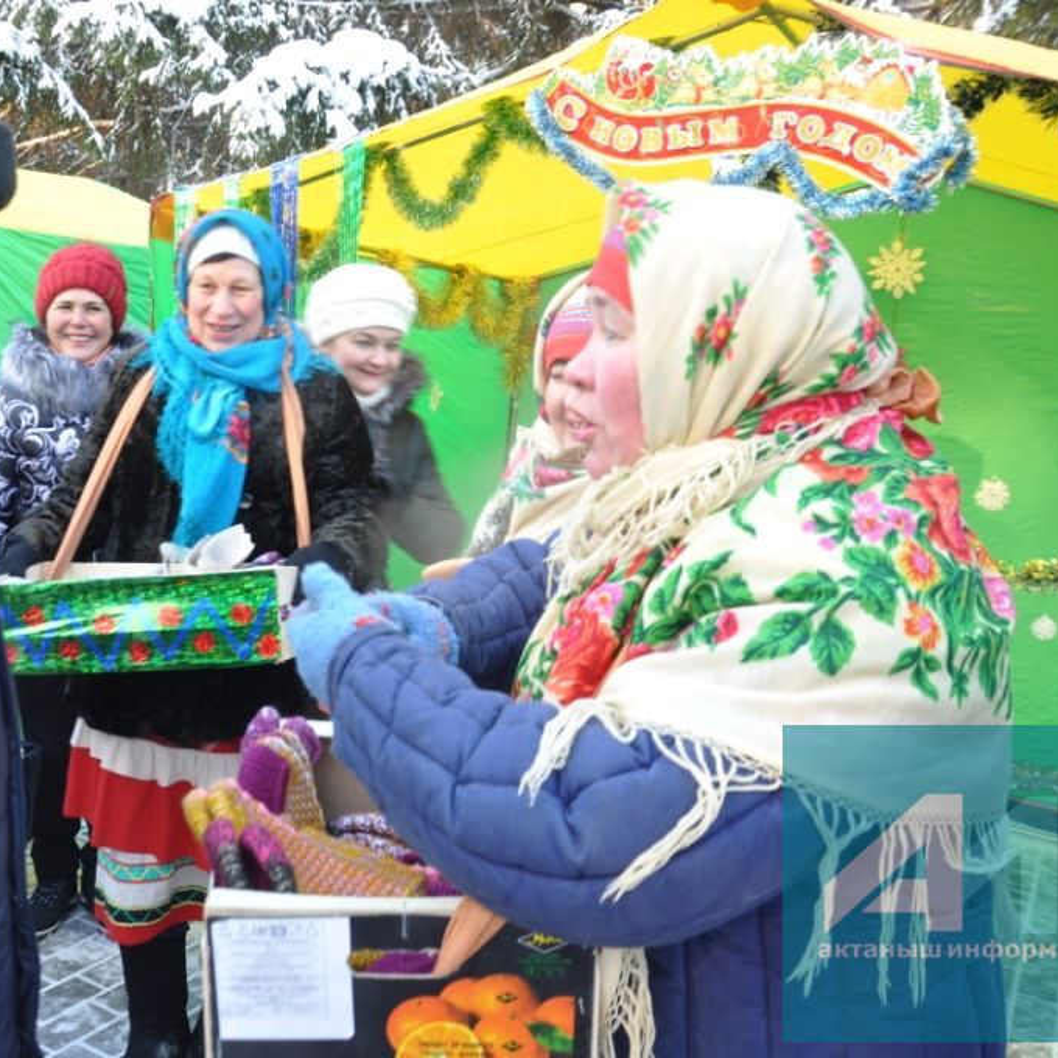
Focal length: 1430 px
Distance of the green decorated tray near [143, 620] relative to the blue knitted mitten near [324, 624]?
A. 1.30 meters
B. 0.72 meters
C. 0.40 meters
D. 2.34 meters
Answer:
B. 0.72 meters
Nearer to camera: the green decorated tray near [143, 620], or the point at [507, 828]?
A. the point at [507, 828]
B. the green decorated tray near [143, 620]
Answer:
A. the point at [507, 828]
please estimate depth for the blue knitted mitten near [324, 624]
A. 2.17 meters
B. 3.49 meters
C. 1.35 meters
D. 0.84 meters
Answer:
C. 1.35 meters
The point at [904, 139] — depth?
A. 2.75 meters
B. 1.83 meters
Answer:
A. 2.75 meters
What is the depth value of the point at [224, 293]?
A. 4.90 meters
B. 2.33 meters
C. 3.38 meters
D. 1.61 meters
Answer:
B. 2.33 meters
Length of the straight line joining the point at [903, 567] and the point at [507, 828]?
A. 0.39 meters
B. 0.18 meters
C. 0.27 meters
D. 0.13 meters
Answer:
A. 0.39 meters
